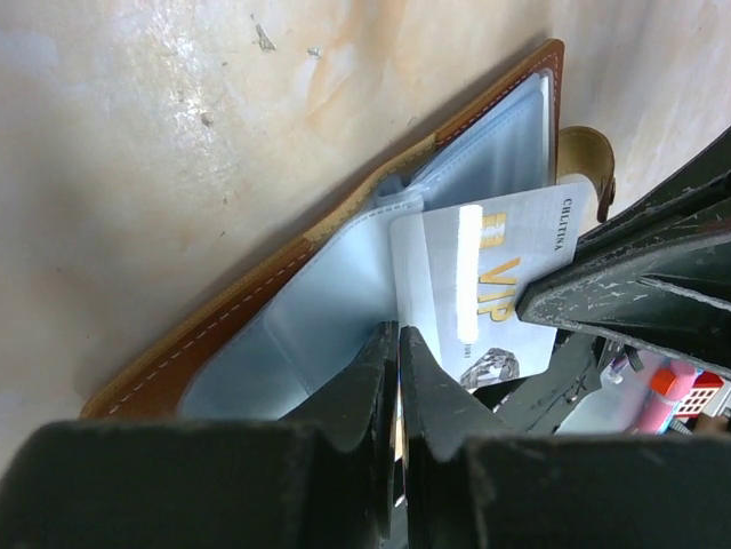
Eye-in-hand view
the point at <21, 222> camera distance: 3 inches
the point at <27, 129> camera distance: 3 inches
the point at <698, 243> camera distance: 5 inches
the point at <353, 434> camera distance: 3 inches
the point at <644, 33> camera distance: 8 inches
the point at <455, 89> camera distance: 5 inches
